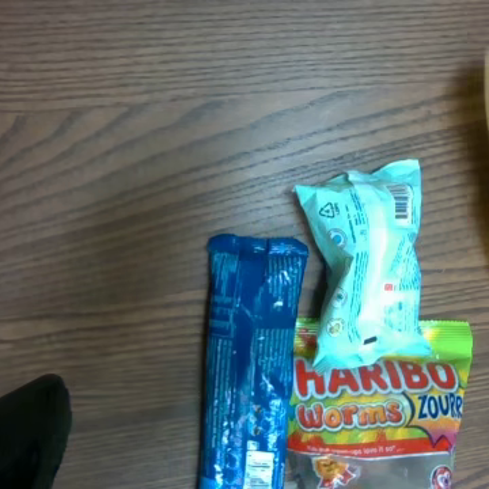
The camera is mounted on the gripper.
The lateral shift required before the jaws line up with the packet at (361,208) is four centimetres to the right.
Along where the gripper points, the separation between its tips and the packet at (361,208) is seventeen centimetres.
